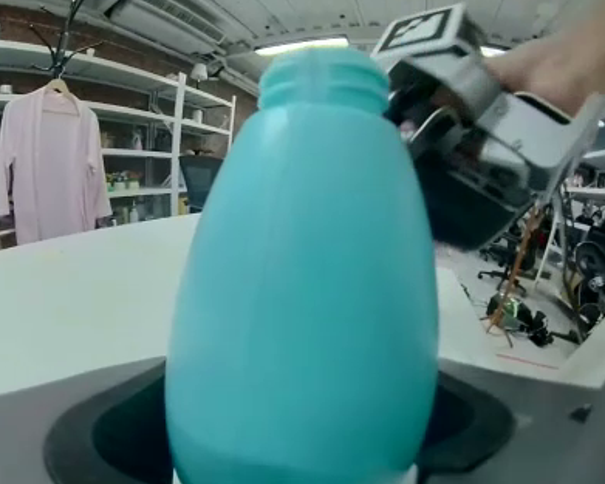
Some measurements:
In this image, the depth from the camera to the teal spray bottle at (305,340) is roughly 5.1 centimeters.
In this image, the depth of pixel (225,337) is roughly 5.5 centimeters.
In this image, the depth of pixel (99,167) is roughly 93.9 centimeters.
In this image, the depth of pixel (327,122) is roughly 6.5 centimeters.
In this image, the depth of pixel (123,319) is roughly 16.6 centimeters.
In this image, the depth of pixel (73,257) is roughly 23.5 centimeters.
